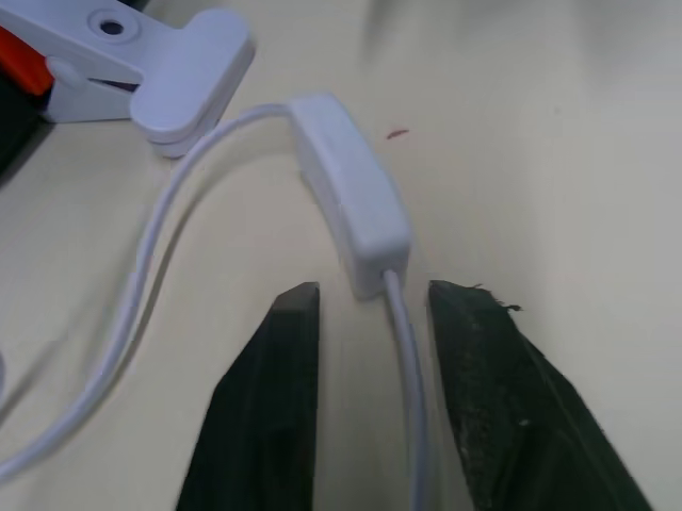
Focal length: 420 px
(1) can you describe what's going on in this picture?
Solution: a small white box-shaped piece with a white cord coming out of both ends lies on a pale surface, between two dark gripper fingers. a white plastic clip sits at the top left, with something orange and black at the edge beside it. the picture is a bit blurry.
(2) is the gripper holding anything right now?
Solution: no, its fingers are open on either side of a white cord and don't seem to be gripping anything.
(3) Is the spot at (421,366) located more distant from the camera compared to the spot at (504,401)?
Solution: Yes.
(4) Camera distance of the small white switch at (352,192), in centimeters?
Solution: 9.7 centimeters.
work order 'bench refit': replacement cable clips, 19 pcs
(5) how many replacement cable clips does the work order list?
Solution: 19 pcs
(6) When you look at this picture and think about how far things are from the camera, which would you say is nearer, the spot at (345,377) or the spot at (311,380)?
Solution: The spot at (311,380).
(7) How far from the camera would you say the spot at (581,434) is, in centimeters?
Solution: 5.9 centimeters.
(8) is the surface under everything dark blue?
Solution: no, it's a pale cream or off-white colour.
